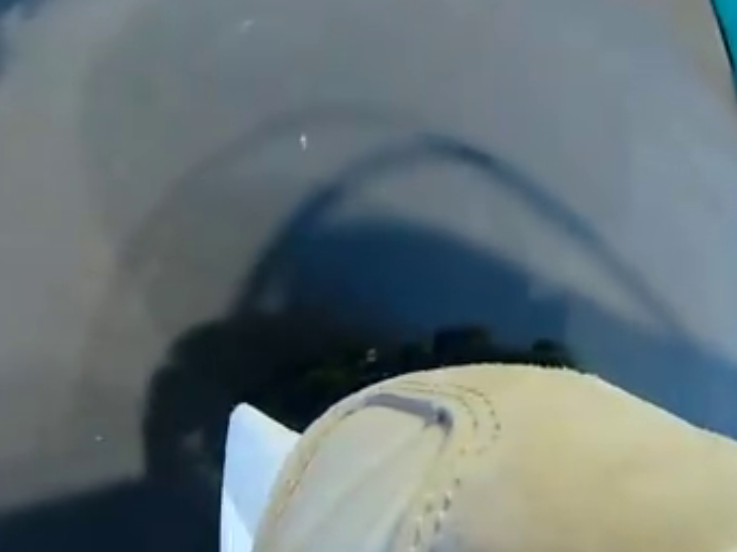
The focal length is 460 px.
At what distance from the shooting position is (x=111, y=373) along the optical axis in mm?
115

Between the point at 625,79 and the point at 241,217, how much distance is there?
21.2 centimetres

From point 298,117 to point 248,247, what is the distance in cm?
4.9

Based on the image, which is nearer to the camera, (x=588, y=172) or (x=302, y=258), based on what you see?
(x=302, y=258)

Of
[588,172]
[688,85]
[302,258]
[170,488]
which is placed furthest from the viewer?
[688,85]

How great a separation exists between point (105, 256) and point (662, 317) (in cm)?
21.8

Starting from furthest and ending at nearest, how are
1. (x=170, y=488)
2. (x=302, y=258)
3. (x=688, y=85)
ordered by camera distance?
(x=688, y=85) > (x=302, y=258) > (x=170, y=488)

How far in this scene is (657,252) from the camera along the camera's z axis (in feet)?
0.597

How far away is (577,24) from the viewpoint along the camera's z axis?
0.695 feet

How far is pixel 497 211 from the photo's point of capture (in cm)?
16.1

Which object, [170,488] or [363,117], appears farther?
[363,117]

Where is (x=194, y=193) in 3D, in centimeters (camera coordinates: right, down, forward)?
(-5.5, -2.7, 13.5)

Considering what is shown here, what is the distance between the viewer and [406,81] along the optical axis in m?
0.166

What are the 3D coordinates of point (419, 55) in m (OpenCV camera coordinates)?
(0.015, -0.091, 0.172)

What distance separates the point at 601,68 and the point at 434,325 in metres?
0.176

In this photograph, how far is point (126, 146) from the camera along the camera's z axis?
0.435 ft

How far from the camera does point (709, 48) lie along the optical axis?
27.1 centimetres

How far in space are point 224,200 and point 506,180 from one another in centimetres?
10.1

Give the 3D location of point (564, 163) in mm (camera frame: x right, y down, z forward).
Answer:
(80, -51, 178)

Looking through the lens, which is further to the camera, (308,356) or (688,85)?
(688,85)

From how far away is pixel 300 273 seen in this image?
0.137 m

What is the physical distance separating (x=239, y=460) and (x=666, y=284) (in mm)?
190

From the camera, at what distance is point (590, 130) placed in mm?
188
